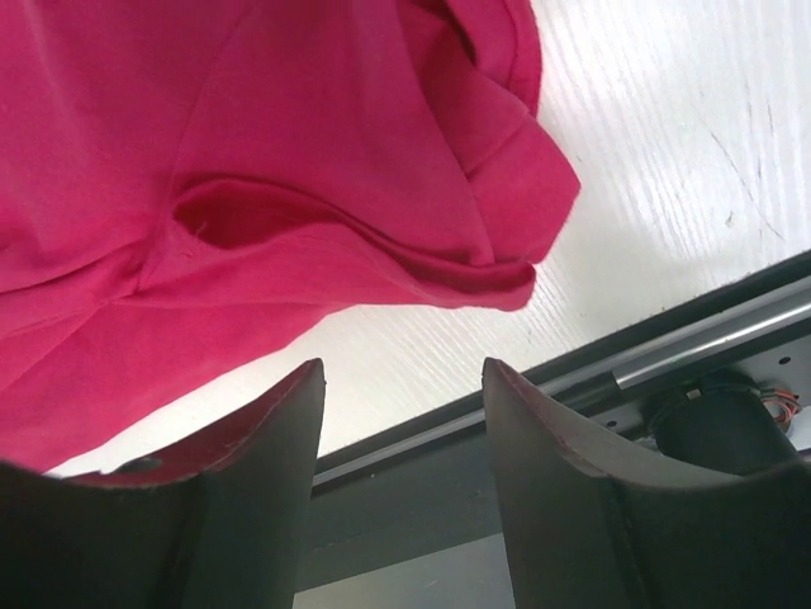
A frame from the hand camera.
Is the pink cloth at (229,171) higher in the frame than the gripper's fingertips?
yes
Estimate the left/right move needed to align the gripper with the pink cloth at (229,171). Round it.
7 centimetres to the left
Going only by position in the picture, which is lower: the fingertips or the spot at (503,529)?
the spot at (503,529)
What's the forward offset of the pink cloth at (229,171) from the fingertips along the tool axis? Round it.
8 centimetres
